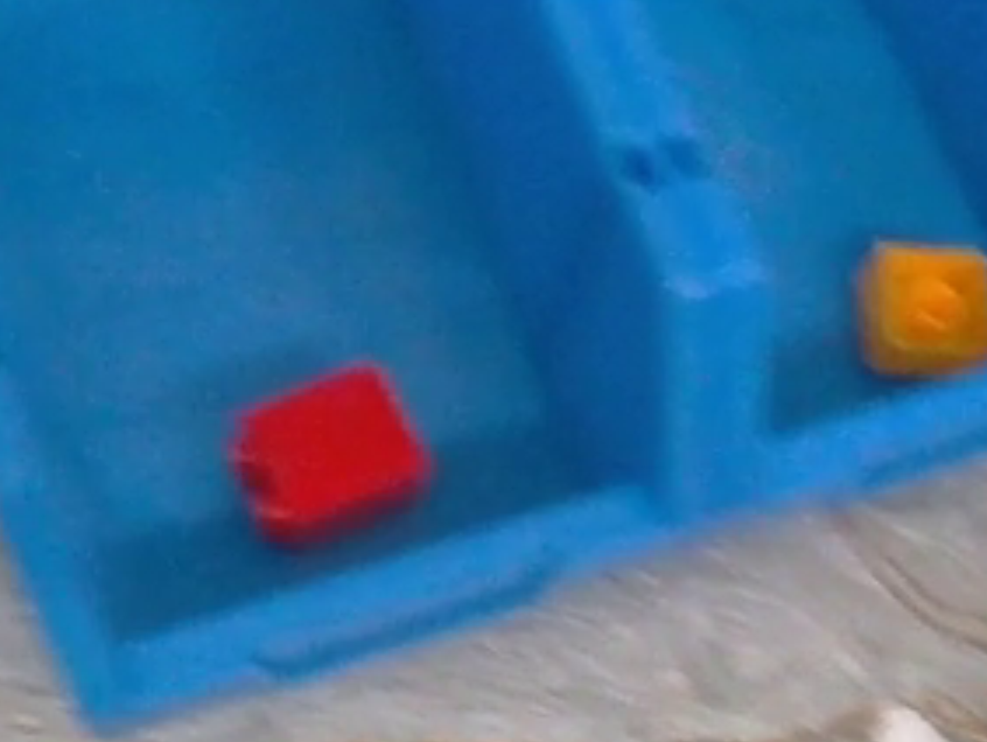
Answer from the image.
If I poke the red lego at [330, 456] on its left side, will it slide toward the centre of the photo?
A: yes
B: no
A
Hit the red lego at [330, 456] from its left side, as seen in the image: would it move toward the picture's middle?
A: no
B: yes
B
